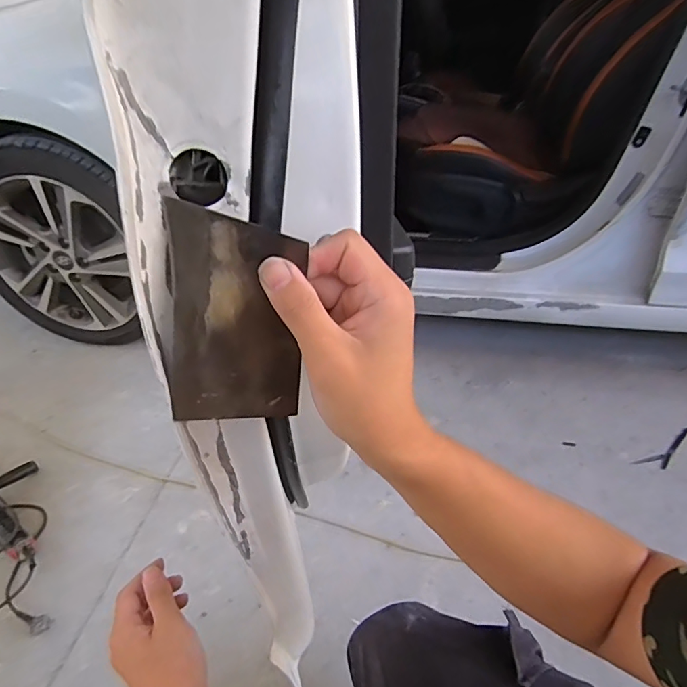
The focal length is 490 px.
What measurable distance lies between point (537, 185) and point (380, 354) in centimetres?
120.0

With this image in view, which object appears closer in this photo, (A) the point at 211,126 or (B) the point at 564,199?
(A) the point at 211,126

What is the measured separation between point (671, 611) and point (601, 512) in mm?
906

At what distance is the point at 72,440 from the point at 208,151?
131.0 cm

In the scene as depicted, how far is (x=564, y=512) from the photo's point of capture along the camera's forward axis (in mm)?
342

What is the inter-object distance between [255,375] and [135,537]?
0.883 metres

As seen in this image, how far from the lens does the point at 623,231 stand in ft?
3.717

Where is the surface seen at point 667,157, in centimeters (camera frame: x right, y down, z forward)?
(67.1, -37.9, 105.1)

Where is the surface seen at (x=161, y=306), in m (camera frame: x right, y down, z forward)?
(-0.099, -0.019, 0.271)

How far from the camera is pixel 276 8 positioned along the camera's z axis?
0.731 ft

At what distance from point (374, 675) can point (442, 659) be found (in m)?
0.097

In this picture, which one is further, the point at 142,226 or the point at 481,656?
the point at 481,656

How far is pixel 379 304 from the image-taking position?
26.4 centimetres

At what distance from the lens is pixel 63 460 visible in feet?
3.782

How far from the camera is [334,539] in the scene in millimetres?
1007

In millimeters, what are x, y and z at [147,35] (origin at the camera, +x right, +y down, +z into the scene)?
(-76, -118, 203)

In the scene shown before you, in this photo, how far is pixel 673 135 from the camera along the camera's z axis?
103.7 cm

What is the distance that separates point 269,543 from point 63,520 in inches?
32.17

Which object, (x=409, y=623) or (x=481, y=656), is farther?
(x=409, y=623)

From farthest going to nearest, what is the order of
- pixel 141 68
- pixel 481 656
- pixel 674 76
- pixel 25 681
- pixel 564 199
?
1. pixel 564 199
2. pixel 674 76
3. pixel 25 681
4. pixel 481 656
5. pixel 141 68

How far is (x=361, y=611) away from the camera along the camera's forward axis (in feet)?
2.887

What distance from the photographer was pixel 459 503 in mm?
296

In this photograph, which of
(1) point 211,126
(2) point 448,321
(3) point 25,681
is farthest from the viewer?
(2) point 448,321
